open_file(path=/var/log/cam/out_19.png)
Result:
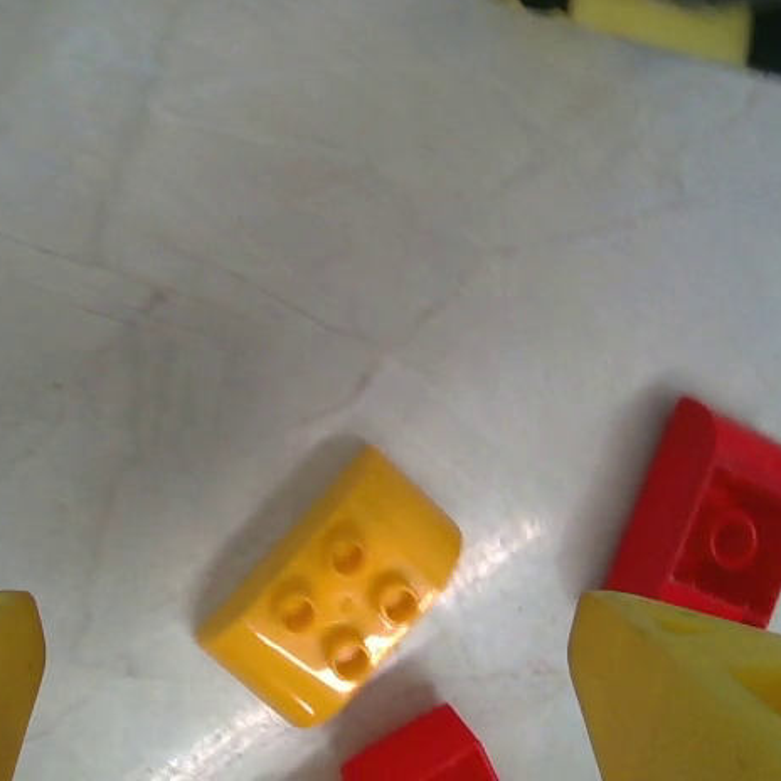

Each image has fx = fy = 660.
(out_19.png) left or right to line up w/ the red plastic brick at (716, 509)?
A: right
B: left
A: right
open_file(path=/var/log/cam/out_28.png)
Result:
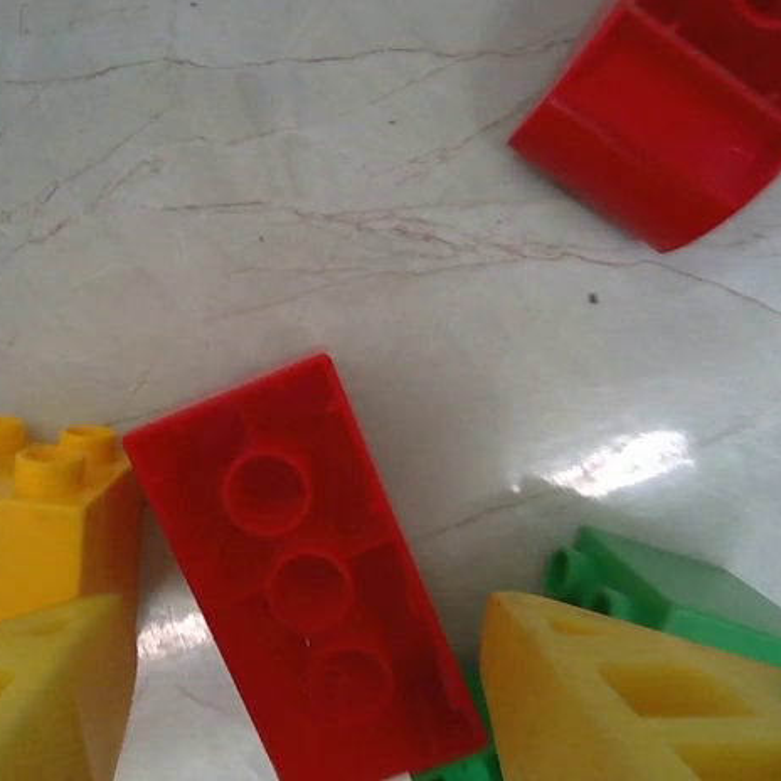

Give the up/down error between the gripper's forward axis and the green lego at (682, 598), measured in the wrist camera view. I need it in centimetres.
up by 0.4 cm
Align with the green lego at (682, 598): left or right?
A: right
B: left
A: right
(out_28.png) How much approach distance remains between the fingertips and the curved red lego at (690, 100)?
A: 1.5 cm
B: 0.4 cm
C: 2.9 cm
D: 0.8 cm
C: 2.9 cm
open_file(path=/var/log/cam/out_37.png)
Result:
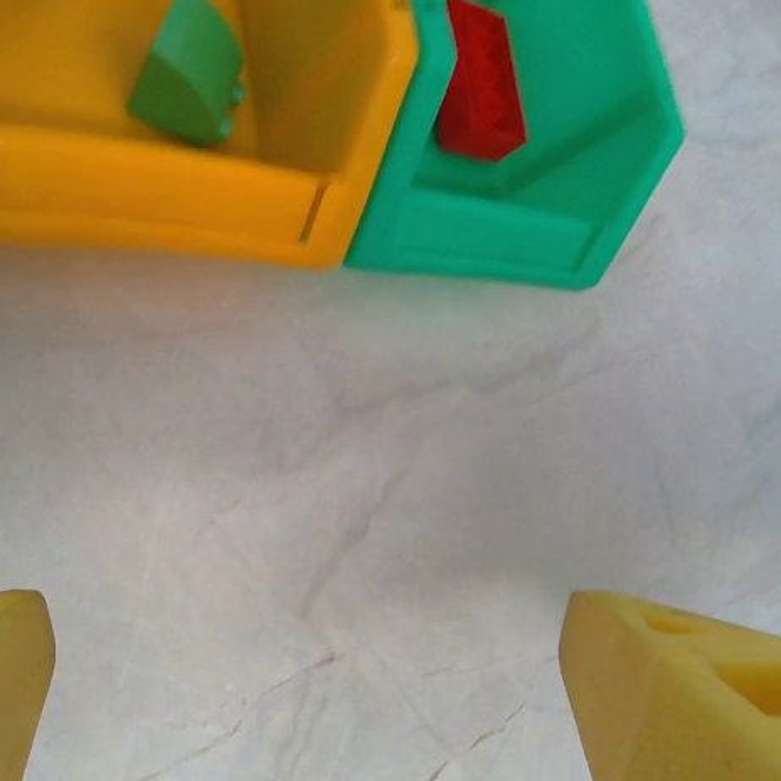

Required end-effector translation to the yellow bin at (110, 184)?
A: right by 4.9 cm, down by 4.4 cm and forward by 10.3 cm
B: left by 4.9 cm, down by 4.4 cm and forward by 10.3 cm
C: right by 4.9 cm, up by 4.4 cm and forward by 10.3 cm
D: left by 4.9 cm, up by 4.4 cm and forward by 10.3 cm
D: left by 4.9 cm, up by 4.4 cm and forward by 10.3 cm
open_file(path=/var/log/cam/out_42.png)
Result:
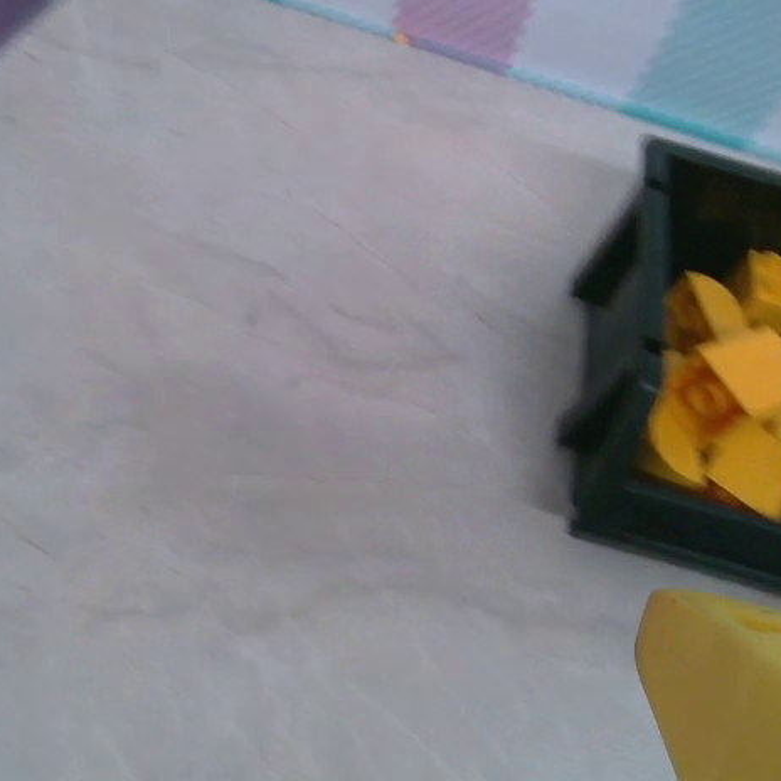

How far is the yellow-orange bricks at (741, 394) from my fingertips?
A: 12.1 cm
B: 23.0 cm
B: 23.0 cm
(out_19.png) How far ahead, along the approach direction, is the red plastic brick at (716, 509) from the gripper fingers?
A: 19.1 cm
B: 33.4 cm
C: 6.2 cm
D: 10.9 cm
C: 6.2 cm
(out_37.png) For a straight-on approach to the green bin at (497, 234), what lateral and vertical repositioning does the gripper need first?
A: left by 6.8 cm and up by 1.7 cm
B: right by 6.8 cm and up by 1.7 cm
B: right by 6.8 cm and up by 1.7 cm
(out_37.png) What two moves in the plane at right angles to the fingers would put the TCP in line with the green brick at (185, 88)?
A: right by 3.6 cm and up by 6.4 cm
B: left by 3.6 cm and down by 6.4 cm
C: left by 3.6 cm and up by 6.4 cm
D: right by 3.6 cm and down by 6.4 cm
C: left by 3.6 cm and up by 6.4 cm
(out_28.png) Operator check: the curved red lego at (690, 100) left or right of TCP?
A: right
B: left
A: right
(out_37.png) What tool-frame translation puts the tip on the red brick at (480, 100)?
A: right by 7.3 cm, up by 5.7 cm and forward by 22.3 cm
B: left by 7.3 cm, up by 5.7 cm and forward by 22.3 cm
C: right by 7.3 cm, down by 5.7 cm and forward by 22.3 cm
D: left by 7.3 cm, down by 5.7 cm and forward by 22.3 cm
A: right by 7.3 cm, up by 5.7 cm and forward by 22.3 cm
